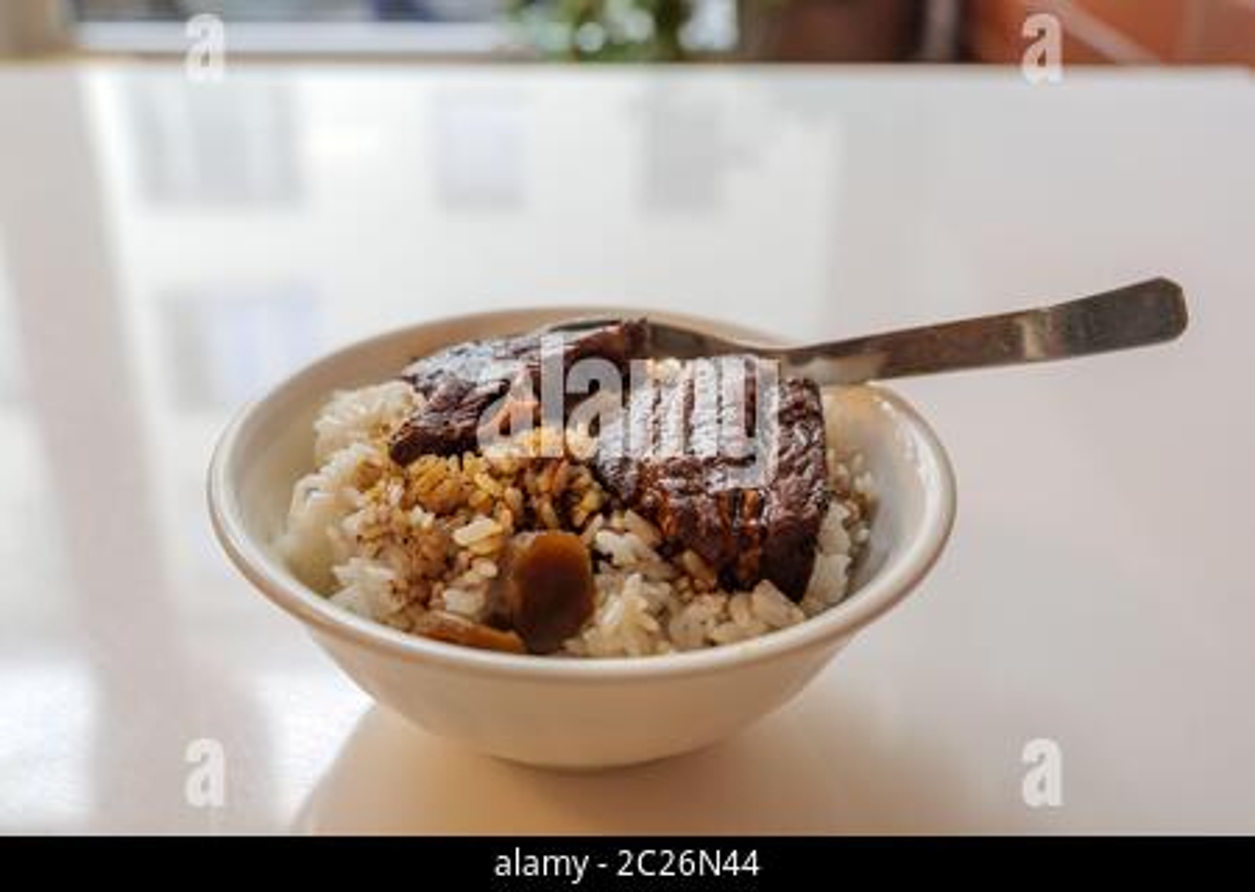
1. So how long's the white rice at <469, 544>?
122 millimeters end to end.
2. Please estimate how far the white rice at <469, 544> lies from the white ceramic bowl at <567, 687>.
About 51 millimeters.
